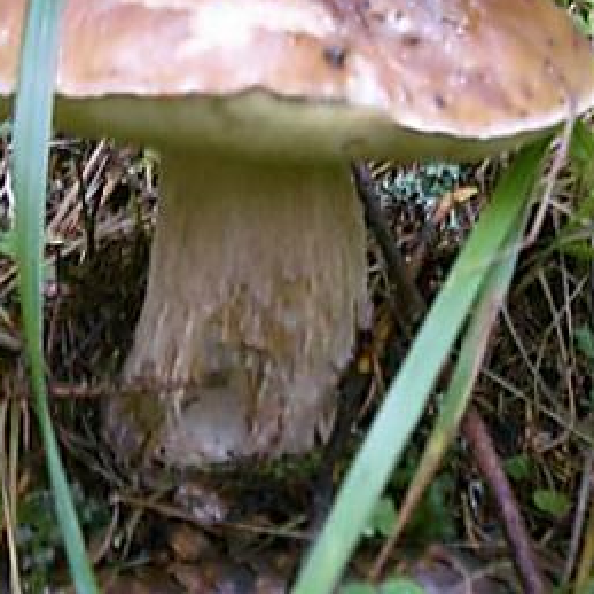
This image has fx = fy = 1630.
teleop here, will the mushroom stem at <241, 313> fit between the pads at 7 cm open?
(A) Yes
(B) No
(A)
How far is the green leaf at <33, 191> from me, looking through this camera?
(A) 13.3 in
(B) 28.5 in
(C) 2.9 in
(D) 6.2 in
(A)
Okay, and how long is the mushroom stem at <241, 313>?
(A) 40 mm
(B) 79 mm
(B)
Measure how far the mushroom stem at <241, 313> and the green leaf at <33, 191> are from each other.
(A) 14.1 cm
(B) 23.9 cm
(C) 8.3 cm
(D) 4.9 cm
(C)
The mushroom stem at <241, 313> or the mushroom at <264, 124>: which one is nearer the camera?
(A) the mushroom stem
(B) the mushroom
(B)
